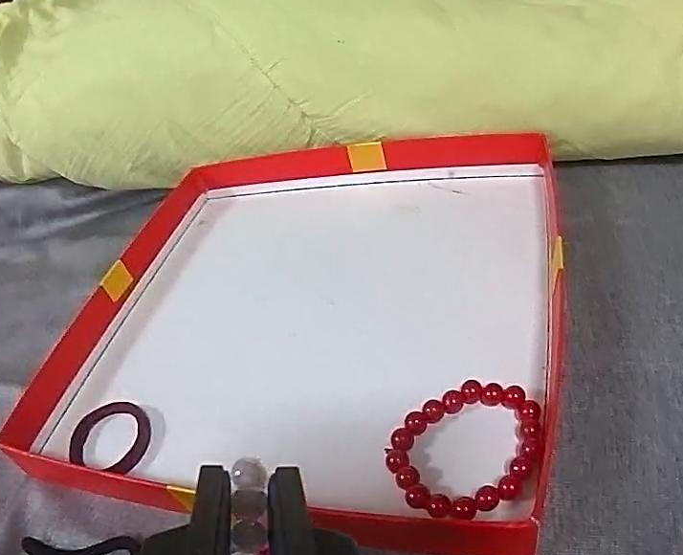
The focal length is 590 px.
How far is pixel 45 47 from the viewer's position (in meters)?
0.48

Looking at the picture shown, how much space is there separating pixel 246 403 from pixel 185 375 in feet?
0.15

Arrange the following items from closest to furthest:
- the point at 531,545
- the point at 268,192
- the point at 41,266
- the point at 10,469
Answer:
the point at 531,545 → the point at 10,469 → the point at 268,192 → the point at 41,266

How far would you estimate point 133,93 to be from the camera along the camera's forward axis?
432 millimetres

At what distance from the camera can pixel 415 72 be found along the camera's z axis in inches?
14.50

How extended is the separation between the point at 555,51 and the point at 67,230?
45.2 centimetres

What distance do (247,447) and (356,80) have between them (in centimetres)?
25.2

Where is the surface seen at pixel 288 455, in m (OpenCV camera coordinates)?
(-0.022, 0.077, 0.247)

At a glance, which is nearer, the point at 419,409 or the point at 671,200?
the point at 419,409

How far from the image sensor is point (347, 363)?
281mm

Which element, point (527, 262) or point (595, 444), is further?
point (527, 262)

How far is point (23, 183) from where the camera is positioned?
1.880 ft

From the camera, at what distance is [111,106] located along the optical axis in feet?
1.45

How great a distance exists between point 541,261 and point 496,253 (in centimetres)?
2.6

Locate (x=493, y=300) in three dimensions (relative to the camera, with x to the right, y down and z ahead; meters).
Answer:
(0.077, 0.011, 0.289)

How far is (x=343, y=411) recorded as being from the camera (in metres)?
0.26

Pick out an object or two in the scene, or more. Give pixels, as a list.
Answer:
- shallow red box (542,326)
- red bead bracelet (471,451)
- dark maroon hair tie (112,436)

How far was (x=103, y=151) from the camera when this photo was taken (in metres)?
0.47
